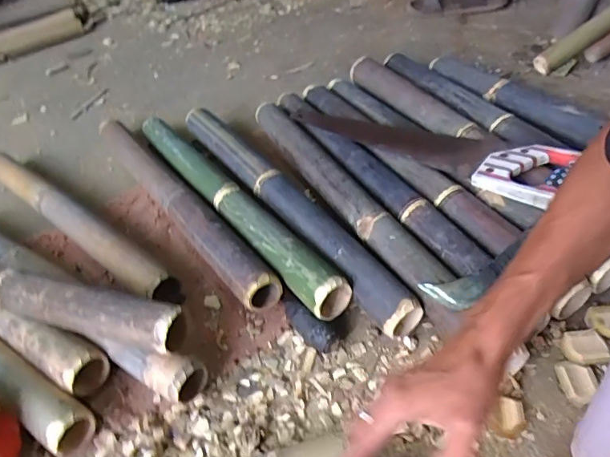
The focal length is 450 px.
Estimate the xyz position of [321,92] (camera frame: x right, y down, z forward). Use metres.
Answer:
(0.032, -0.273, 0.898)

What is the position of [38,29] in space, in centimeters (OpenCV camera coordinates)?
(-91.8, -68.6, 154.5)

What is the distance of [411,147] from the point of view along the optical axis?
0.72 meters

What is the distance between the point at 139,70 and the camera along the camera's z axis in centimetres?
130.6

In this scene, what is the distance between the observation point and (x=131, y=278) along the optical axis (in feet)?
2.12

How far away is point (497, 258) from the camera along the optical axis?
1.782 ft

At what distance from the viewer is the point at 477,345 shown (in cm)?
31.3

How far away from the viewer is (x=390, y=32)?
1.18m

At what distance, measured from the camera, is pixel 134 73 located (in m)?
1.30

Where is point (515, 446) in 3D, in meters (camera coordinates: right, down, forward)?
(0.220, 0.229, 0.473)

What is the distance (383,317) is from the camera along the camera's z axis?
0.55 metres

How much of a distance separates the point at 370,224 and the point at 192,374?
1.004 ft

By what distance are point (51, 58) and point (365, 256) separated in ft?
4.36

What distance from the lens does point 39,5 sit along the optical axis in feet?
6.24

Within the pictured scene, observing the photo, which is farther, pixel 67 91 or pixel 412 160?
pixel 67 91

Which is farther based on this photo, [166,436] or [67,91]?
[67,91]

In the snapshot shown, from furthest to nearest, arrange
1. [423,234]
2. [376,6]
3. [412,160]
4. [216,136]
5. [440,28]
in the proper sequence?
[376,6] → [440,28] → [216,136] → [412,160] → [423,234]

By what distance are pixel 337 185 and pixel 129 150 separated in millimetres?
442

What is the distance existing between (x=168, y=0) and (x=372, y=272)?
1.48m

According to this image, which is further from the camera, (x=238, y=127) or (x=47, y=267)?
(x=238, y=127)

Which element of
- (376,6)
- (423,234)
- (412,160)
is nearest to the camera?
(423,234)

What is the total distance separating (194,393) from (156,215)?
354 mm

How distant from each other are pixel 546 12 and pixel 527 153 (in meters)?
0.59
